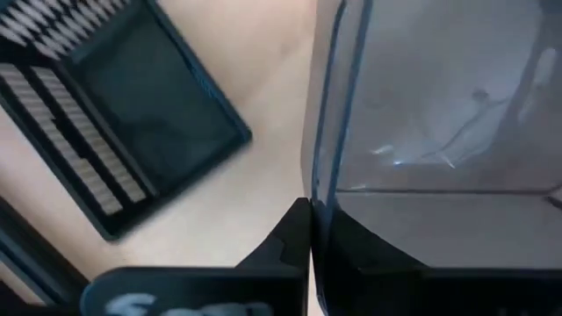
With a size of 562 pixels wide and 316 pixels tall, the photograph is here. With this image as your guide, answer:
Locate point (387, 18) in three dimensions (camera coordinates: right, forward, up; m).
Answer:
(0.066, 0.177, 0.088)

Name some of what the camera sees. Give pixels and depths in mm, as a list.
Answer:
- black basket (123, 123): 227 mm

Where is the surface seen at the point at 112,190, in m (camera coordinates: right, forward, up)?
(-0.120, 0.199, -0.021)

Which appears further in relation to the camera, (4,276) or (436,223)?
(4,276)

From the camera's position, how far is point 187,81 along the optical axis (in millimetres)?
221

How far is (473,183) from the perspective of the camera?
19.9 cm

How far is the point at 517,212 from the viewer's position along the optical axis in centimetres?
18.7

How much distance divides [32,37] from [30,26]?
0.41 inches

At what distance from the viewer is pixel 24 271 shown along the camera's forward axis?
221 millimetres

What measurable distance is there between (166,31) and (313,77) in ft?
0.38

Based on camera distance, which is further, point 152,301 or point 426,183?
point 426,183

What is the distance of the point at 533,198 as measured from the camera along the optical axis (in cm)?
20.0

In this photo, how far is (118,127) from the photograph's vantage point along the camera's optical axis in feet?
0.74

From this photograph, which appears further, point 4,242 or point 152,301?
point 4,242

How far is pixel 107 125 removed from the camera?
0.742 feet

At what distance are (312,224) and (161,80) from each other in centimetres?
19.1

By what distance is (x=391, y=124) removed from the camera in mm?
188

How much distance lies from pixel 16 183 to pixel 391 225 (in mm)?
298
